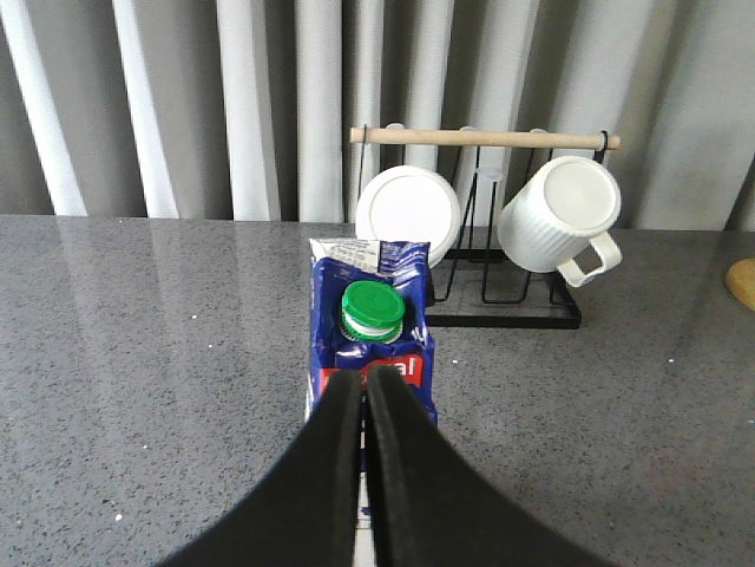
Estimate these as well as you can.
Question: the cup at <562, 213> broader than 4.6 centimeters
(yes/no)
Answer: yes

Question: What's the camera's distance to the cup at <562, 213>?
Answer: 479 millimeters

